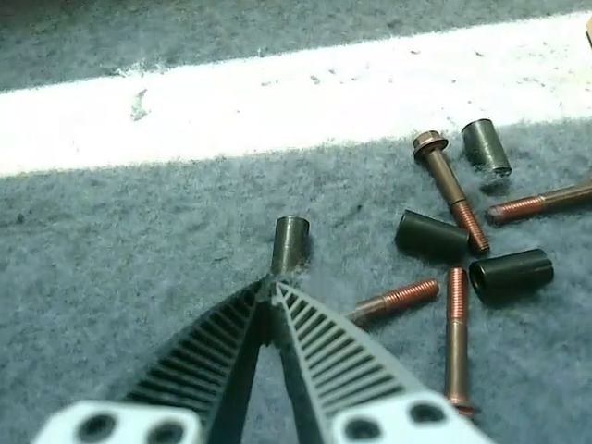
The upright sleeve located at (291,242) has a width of 0.02 m.
